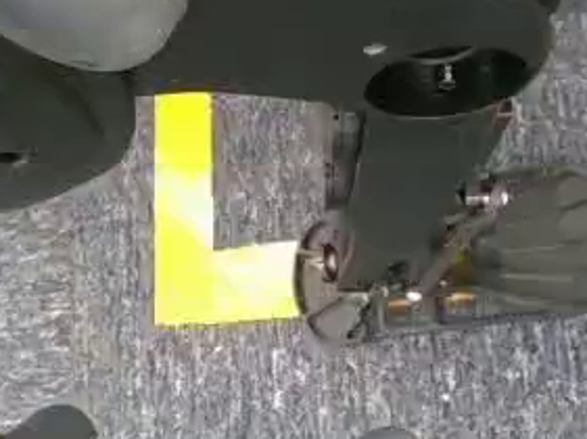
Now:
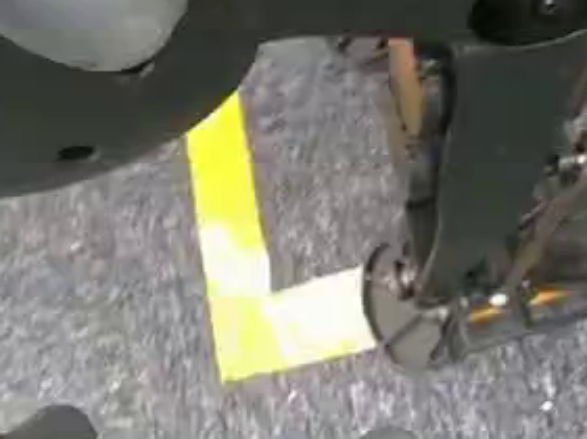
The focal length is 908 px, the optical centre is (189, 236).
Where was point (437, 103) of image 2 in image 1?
[350, 137]
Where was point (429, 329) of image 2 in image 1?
[349, 309]
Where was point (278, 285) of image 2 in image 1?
[220, 243]
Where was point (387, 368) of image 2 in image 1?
[307, 339]
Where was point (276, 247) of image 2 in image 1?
[224, 205]
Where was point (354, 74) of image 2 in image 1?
hidden
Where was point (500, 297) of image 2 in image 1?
[415, 294]
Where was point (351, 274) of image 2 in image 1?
[288, 245]
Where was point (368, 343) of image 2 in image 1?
[293, 313]
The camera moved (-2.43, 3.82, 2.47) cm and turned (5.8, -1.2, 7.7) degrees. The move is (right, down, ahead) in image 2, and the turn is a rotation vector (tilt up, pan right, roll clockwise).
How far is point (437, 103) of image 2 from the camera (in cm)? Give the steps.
Match in image 1: (350, 137)
Lens distortion: small
Corrected for the turn = (350, 137) rotated by (-5.8, 1.2, -7.7) degrees = (360, 207)
Parallax in y = 207 - 103 = 104 px
Pixels from centre = 207 - 236 = -29 px
Depth = (focal length · move down - pixels from centre · move ahead) / parallax = (908 · 3.82 - (-29) · 2.47) / 104 = (3468.56 - (-71.63)) / 104 = 3540.19 / 104 = 34.0 cm
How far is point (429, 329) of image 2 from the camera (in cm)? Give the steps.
Match in image 1: (349, 309)
Lens distortion: small
Corrected for the turn = (349, 309) rotated by (-5.8, 1.2, -7.7) degrees = (385, 379)
Parallax in y = 379 - 329 = 50 px
Pixels from centre = 379 - 236 = 143 px
Depth = (focal length · move down - pixels from centre · move ahead) / parallax = (908 · 3.82 - 143 · 2.47) / 50 = (3468.56 - 353.21) / 50 = 3115.35 / 50 = 62.3 cm
